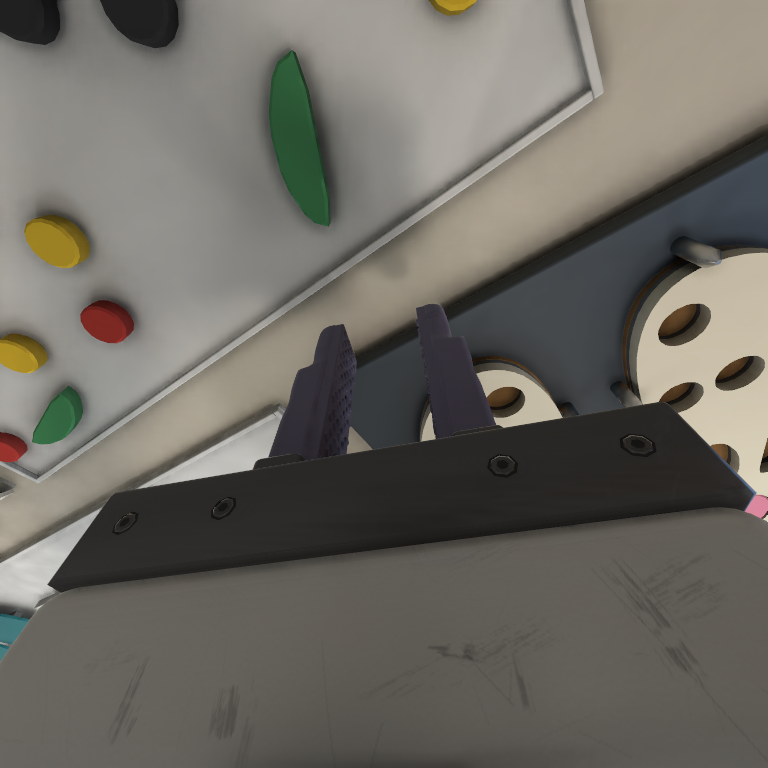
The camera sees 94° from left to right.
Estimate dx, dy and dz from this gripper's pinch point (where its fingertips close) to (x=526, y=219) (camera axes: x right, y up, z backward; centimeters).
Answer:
(6.8, 5.8, -2.0)

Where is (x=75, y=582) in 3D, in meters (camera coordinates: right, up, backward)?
(-0.053, -0.034, -0.061)

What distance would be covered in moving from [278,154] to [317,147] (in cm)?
1.6

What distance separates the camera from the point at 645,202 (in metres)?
0.163

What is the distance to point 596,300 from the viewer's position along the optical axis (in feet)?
0.596

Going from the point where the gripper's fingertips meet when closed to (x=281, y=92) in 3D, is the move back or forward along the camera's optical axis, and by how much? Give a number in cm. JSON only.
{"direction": "back", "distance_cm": 2.1}

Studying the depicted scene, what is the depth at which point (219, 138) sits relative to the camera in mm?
146

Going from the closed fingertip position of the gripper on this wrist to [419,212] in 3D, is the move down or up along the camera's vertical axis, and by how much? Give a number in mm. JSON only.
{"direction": "up", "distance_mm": 57}

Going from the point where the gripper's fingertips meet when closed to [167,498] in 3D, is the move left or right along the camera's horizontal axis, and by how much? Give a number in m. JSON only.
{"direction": "left", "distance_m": 0.044}

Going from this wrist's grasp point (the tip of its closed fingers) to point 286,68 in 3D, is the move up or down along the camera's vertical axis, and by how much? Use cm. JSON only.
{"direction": "up", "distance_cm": 9.1}

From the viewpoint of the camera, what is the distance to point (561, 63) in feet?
0.438

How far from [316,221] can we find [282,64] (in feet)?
0.170

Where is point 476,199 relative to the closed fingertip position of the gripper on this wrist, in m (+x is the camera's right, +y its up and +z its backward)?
(0.043, 0.065, -0.014)

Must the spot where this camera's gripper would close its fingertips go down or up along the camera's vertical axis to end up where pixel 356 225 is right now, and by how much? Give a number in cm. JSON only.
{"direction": "up", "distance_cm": 5.4}

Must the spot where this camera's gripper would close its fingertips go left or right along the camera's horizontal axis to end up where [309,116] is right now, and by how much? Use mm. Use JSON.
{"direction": "left", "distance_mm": 29}

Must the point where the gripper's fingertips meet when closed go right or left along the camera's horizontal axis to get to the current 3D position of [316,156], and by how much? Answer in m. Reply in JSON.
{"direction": "left", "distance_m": 0.027}

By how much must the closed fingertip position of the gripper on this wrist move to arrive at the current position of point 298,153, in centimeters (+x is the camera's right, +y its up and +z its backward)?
(-3.4, 7.1, 1.0)

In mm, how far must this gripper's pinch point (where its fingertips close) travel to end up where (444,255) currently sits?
62

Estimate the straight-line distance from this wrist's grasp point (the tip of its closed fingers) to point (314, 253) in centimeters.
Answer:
6.0

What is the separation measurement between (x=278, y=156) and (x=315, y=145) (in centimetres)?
1.5
